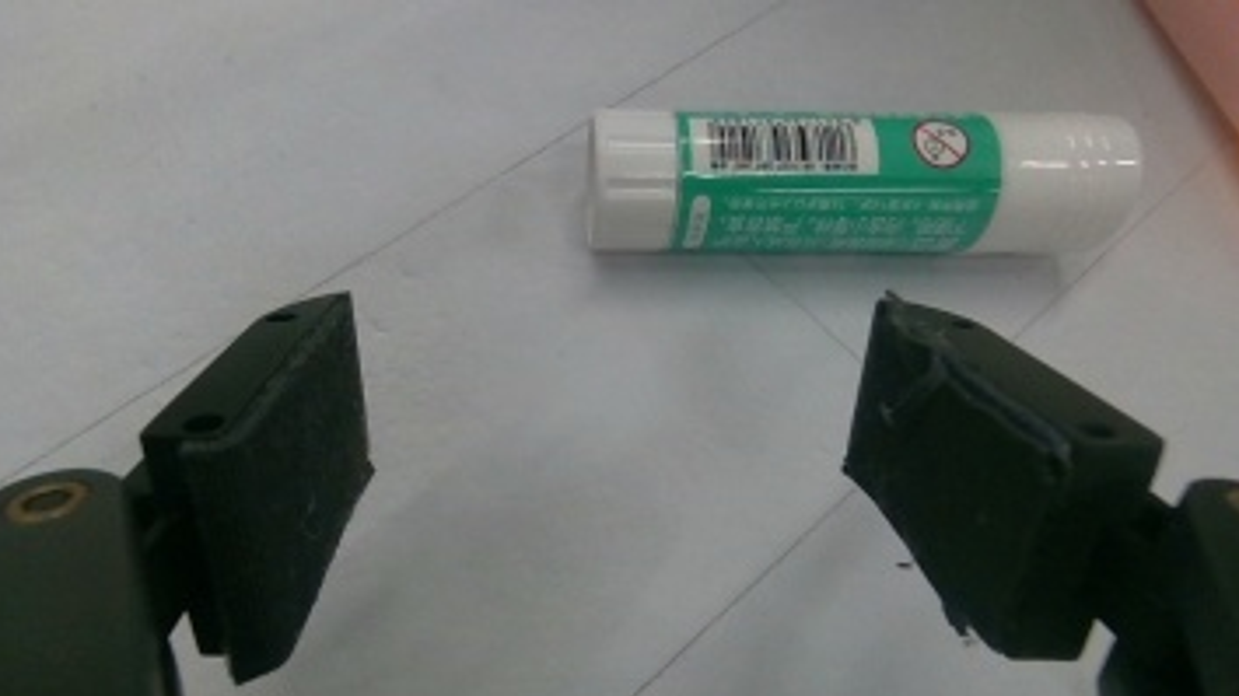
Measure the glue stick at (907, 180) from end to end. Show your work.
Actual size ≈ 9.6 cm
Endpoints: (593, 180), (1139, 180)
Size in the image = 1139 - 593 = 546 px
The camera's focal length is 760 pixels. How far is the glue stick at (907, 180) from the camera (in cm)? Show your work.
Distance = focal length × actual size / size in the image = 760 × 9.6 / 546 = 13.4 cm
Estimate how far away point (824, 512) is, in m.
0.13
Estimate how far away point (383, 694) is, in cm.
11.6
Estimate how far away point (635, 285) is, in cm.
14.7
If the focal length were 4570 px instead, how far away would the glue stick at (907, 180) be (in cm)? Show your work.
Distance = focal length × actual size / size in the image = 4570 × 9.6 / 546 = 80.4 cm
